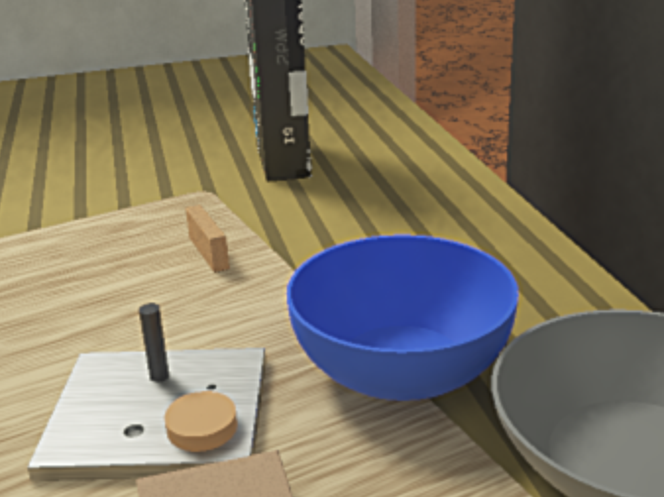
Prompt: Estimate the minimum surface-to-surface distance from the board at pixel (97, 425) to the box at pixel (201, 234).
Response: Around 4 inches.

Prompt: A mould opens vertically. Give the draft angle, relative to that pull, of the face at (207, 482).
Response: Around 90°.

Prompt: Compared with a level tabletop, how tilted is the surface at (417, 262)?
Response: Around 77°.

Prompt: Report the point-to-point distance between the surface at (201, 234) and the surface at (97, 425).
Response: Around 7 inches.

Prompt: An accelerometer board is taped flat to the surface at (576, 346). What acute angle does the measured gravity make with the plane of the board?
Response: Around 32°.

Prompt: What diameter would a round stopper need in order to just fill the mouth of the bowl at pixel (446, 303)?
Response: Around 4 inches.

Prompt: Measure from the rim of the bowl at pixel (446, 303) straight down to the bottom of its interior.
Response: Around 2 inches.

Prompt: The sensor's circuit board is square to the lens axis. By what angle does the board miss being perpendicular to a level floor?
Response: Around 28°.

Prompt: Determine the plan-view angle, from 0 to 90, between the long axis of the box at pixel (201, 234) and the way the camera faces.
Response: Around 23°.

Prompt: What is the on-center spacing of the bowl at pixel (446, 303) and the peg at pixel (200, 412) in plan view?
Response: Around 4 inches.

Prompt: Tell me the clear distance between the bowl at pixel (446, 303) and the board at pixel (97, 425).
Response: Around 1 inch.

